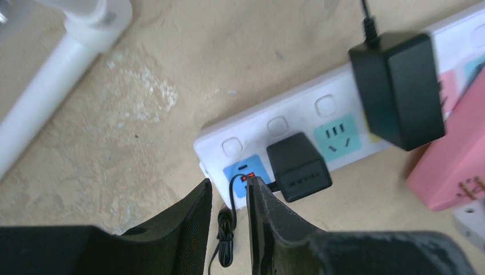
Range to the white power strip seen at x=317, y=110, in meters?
It's about 0.201 meters away.
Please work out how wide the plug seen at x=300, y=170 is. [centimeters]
3.5 centimeters, roughly.
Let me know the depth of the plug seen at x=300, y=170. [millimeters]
I'd estimate 168 millimeters.
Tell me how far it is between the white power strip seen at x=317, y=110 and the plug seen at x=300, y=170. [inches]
That's roughly 2.4 inches.
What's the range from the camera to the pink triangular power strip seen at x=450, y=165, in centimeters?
About 19.1 centimeters.
